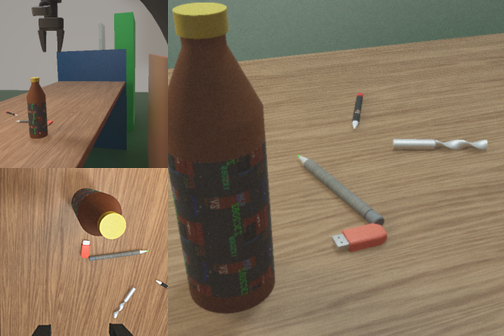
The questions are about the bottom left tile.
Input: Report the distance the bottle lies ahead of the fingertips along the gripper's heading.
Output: around 12.0 centimetres
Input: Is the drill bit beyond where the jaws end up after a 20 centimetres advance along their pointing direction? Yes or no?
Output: yes
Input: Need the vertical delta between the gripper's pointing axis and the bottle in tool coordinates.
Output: 6.9 centimetres up
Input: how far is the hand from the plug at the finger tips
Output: around 28.7 centimetres
